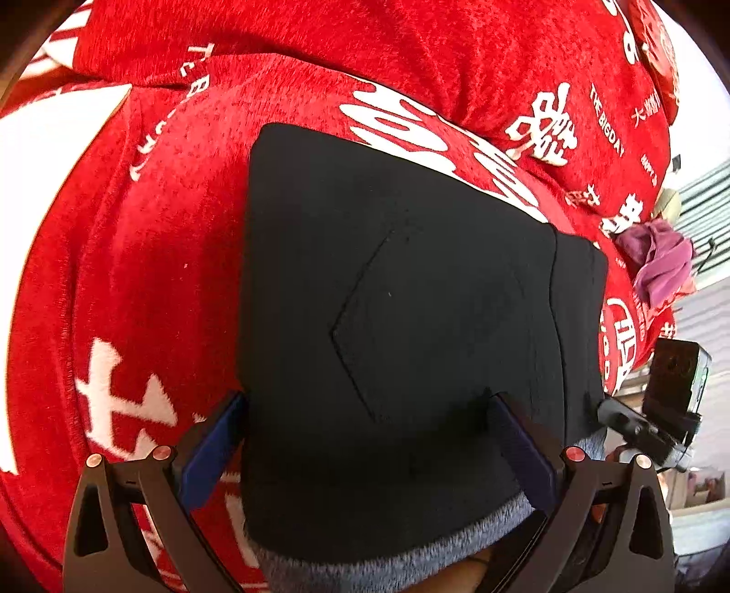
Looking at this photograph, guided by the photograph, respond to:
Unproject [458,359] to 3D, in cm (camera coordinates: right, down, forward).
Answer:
(3.8, 2.0, 11.1)

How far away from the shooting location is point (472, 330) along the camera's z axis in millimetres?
116

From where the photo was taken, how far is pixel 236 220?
147 mm

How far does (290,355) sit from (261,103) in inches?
9.83

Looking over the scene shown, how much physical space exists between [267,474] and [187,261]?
11.3 cm

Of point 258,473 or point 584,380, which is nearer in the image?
point 258,473

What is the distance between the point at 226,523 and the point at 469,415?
12.0cm

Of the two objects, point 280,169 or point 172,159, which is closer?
point 280,169

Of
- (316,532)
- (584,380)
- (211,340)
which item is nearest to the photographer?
(316,532)

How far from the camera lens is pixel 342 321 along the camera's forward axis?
0.10 metres

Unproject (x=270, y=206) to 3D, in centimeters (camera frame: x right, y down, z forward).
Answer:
(-3.6, -3.9, 9.7)

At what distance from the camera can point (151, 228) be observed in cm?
12.8

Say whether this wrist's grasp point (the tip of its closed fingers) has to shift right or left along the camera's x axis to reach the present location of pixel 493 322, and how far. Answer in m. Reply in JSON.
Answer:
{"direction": "right", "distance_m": 0.059}

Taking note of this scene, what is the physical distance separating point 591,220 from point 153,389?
0.98 m

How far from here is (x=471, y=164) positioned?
30.7 cm

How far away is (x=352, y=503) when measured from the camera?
90mm

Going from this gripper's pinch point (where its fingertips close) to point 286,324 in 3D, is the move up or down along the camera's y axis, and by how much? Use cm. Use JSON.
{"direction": "up", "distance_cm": 3.0}

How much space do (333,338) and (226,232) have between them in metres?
0.10

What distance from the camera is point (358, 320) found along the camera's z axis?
99 millimetres

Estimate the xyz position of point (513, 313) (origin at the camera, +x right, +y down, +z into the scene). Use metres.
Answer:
(0.073, 0.001, 0.127)

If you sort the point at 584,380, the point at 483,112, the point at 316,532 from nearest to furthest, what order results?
the point at 316,532 < the point at 584,380 < the point at 483,112

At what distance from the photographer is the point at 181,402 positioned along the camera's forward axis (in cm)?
10.5

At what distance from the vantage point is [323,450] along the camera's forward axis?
0.09 meters

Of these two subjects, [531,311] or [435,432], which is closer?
[435,432]

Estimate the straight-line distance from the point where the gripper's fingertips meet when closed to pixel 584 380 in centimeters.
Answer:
15.6

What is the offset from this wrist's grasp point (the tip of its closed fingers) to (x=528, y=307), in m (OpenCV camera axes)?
(0.086, -0.037, 0.001)

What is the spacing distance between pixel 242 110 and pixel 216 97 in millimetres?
51
